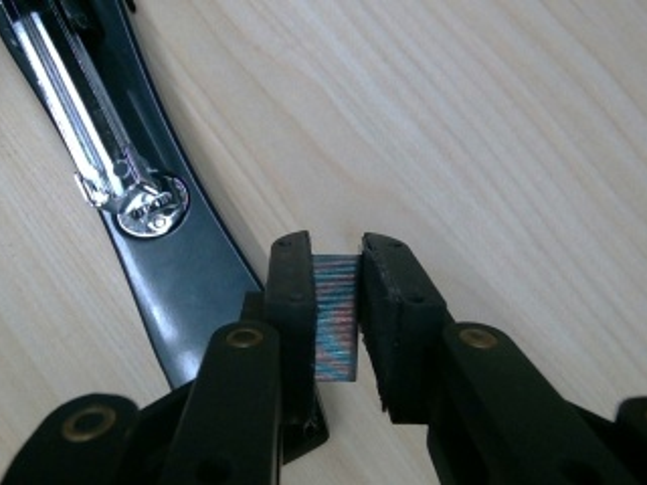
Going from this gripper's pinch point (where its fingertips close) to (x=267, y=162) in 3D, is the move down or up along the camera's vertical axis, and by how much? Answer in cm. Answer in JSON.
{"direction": "up", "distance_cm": 3.9}

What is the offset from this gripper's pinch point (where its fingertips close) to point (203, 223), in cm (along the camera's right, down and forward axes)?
(-4.7, -1.4, 4.8)

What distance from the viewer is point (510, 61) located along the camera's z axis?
0.610ft

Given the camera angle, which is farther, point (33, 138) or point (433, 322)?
point (33, 138)

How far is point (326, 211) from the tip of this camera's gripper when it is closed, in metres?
0.069

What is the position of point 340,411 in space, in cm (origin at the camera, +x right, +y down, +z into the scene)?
(0.7, 6.7, 17.4)

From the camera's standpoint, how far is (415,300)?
0.077m

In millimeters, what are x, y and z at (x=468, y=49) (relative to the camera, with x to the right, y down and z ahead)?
(60, -80, 186)

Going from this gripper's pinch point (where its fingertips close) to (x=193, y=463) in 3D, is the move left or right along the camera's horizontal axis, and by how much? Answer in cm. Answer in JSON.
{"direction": "left", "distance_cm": 1.7}

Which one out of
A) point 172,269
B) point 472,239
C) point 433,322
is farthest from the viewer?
point 472,239

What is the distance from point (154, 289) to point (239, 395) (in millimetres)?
112

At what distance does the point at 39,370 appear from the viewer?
0.171 meters

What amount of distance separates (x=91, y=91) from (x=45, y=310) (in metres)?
0.089

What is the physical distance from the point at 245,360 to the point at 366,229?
0.393 feet

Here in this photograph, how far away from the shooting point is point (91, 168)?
0.521 feet

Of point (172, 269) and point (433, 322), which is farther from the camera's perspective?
point (172, 269)

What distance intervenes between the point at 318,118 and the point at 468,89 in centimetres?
6.3

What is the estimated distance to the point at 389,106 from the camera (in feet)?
0.600

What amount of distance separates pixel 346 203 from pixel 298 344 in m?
0.110

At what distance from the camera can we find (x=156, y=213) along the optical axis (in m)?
0.160

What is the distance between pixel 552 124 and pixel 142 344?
19.0 centimetres

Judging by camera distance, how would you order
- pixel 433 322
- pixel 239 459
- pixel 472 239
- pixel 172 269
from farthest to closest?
pixel 472 239 → pixel 172 269 → pixel 433 322 → pixel 239 459

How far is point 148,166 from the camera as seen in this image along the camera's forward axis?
0.526 feet

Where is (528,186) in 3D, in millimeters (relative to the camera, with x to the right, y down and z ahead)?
(83, -23, 183)

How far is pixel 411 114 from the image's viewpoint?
18.3cm

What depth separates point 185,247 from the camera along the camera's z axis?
16.0 cm
